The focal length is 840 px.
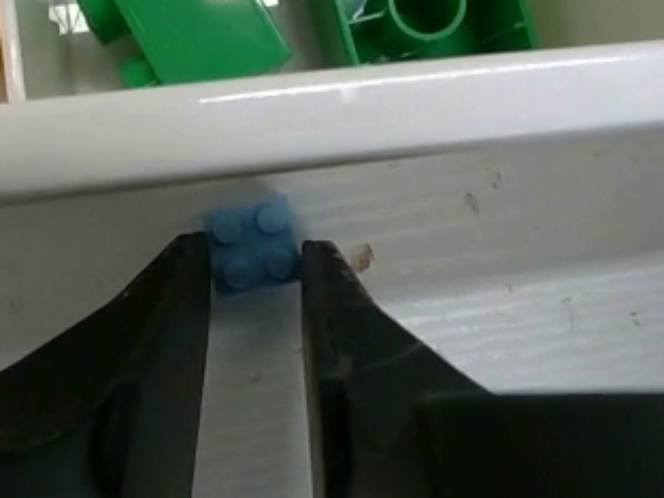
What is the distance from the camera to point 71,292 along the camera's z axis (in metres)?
0.150

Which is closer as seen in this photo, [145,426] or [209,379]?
[145,426]

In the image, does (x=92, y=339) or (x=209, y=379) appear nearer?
(x=92, y=339)

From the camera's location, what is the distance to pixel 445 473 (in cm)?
4.2

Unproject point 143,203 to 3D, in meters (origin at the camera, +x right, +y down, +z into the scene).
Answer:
(-0.035, -0.008, 0.152)

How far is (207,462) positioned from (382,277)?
0.047m

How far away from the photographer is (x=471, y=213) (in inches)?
6.42

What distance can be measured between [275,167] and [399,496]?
0.084 feet

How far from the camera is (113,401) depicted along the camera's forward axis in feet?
0.263

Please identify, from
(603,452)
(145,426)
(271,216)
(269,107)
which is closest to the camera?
(603,452)

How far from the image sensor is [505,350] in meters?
0.165

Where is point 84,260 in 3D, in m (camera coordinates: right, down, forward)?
(-0.045, 0.002, 0.150)

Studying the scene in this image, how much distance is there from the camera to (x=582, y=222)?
0.549 feet

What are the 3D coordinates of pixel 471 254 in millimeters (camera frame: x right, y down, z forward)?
(27, 1, 163)

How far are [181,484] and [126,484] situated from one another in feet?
0.151

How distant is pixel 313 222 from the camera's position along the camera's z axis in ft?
0.517

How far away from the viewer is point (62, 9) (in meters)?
0.142

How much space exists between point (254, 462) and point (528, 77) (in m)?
0.109

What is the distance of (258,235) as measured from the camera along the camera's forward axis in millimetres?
150

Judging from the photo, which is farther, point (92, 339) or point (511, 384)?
point (511, 384)

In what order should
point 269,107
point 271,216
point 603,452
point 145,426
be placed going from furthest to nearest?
point 271,216
point 145,426
point 269,107
point 603,452

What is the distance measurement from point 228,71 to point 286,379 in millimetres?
64

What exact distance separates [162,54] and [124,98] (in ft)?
0.193
